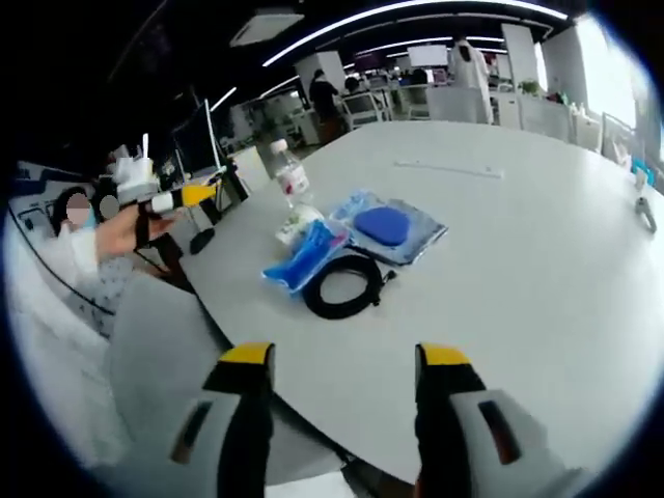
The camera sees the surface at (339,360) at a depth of 9 inches.
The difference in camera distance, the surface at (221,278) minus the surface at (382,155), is -9 inches.
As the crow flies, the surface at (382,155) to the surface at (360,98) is 94 inches.
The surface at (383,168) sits 22 inches from the camera.
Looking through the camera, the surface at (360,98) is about 92 inches away.
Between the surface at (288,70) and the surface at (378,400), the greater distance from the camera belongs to the surface at (288,70).
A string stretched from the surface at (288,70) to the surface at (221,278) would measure 238 inches.
